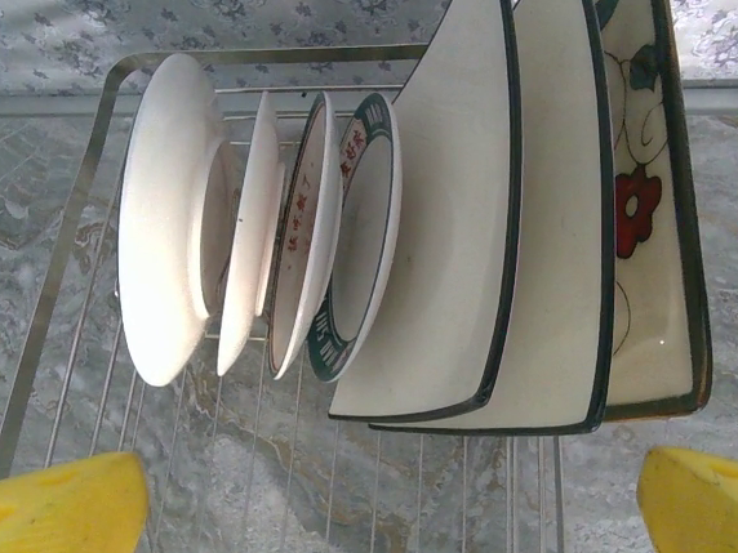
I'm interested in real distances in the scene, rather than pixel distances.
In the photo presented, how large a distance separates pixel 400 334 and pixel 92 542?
193 millimetres

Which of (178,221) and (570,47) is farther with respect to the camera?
(178,221)

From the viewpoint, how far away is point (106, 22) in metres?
0.439

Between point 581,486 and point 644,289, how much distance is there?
0.688ft

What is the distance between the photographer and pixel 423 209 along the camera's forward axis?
25.6 centimetres

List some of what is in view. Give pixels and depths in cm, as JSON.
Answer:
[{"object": "flower-printed plate", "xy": [638, 206], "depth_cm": 20.0}]

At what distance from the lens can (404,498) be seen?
355mm

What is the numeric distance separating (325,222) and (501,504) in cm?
23.9

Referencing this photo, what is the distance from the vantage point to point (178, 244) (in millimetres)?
260

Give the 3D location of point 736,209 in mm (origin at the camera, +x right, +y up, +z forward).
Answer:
(289, 53, 384)

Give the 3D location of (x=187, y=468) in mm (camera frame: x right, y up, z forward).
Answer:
(-138, -146, 384)

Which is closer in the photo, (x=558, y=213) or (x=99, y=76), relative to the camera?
(x=558, y=213)

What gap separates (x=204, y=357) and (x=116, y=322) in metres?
0.088

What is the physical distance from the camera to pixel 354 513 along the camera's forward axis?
35.6cm

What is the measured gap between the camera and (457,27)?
0.251m

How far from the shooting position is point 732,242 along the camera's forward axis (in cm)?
37.6

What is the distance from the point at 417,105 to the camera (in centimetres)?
29.7

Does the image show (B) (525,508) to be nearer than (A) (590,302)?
No
